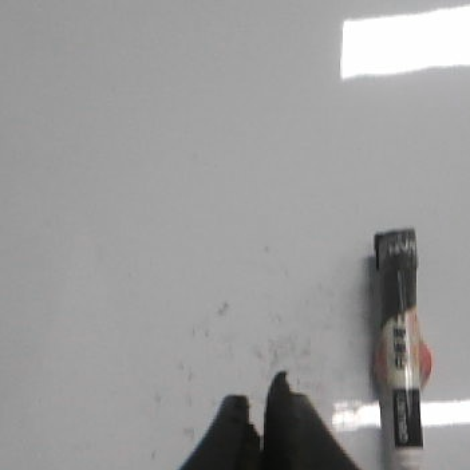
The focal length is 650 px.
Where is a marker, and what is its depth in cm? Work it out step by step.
Location: (399, 368)
Edge pixels: (376, 373), (427, 372)
Size in pixels = √((427 − 376)² + (373 − 372)²) = 51 px
Actual size ≈ 2.6 cm
Depth = focal length × actual size / size in pixels = 650 × 2.6 / 51 = 33.1 cm
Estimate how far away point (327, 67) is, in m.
0.394
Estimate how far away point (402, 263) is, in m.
0.335
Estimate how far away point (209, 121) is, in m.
0.388
